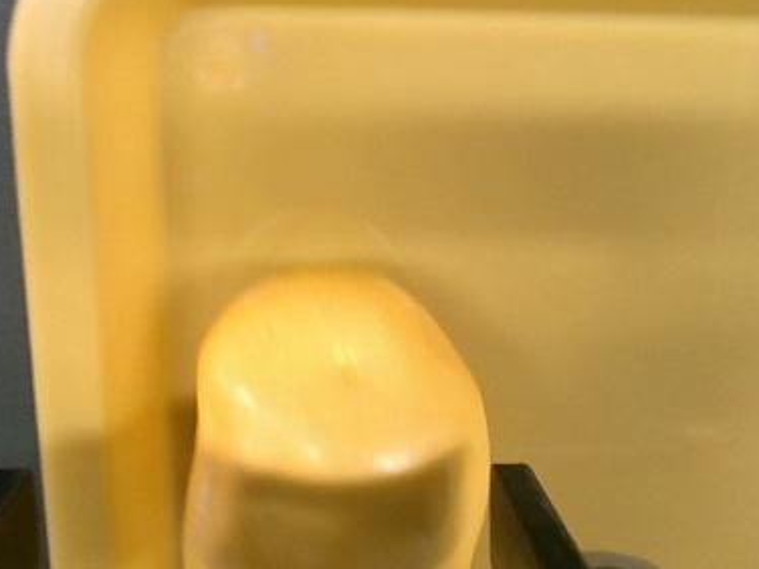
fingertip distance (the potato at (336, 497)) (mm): 16
